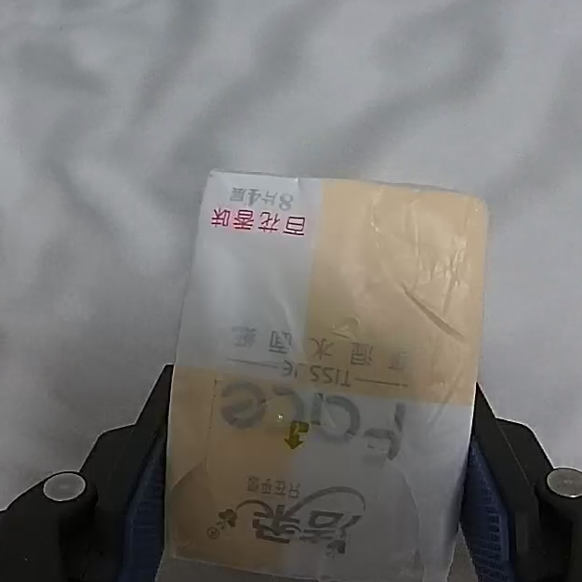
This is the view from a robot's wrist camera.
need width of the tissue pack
46 mm
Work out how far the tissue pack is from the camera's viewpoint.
84 mm
